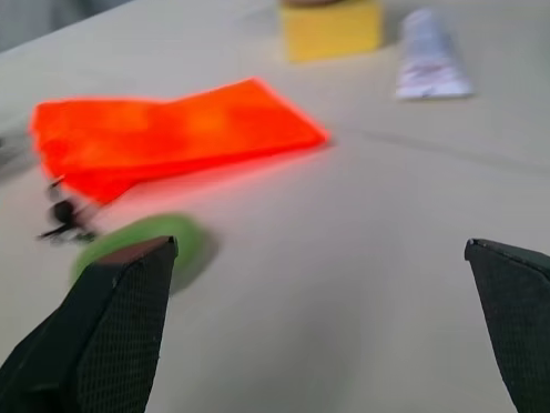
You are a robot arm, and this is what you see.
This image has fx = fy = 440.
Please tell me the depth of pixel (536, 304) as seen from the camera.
7.2 centimeters
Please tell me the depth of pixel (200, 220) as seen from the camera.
29.7 centimeters
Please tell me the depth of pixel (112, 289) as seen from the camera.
6.8 centimeters
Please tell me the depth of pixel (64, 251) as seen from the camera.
29.3 centimeters
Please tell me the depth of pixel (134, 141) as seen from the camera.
32.4 centimeters
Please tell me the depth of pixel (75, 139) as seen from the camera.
30.6 centimeters
